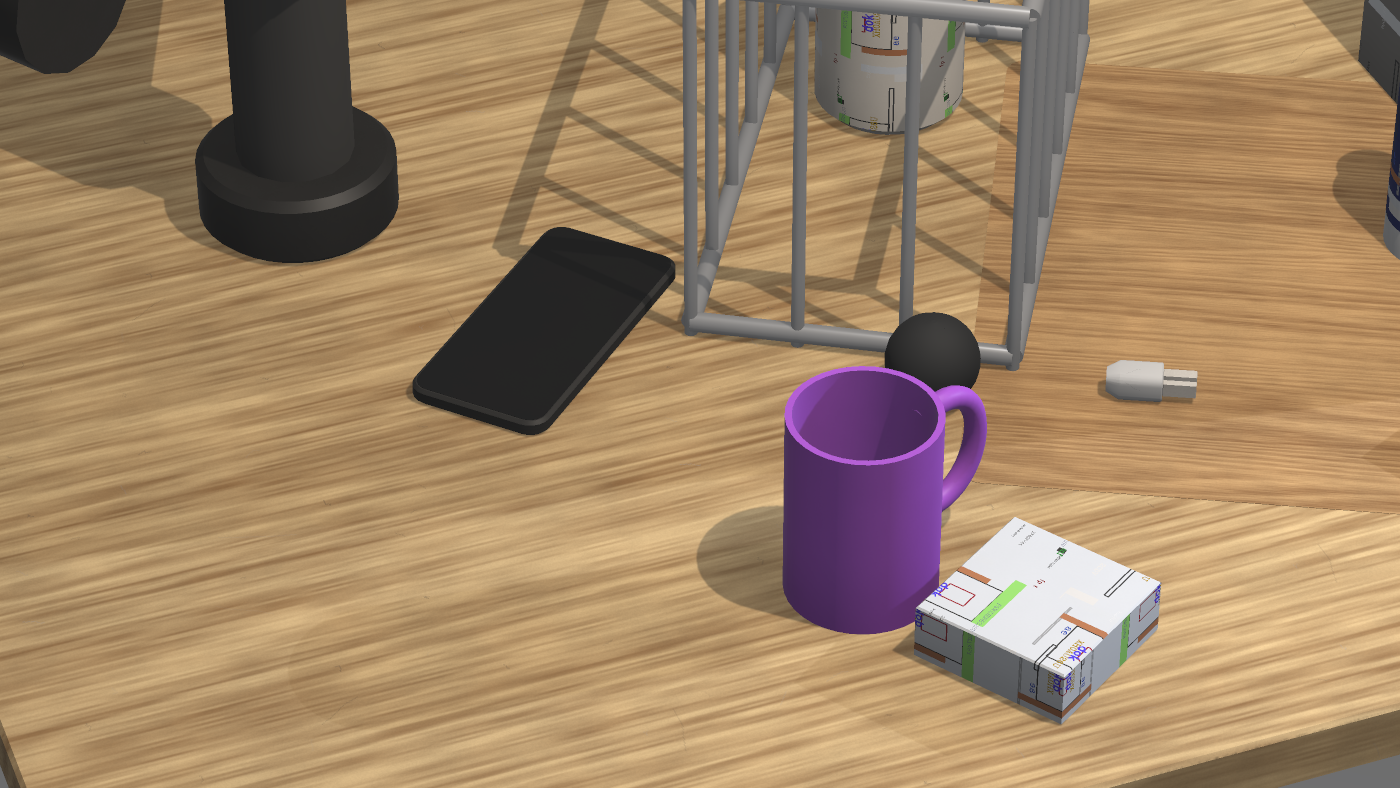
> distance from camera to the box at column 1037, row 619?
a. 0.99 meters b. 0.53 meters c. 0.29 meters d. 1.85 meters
d
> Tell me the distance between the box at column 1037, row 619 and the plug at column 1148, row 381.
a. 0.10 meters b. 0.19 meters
b
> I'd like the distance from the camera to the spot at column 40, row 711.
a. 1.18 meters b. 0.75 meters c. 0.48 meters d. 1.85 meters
d
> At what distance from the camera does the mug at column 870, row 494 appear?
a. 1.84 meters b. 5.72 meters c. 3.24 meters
a
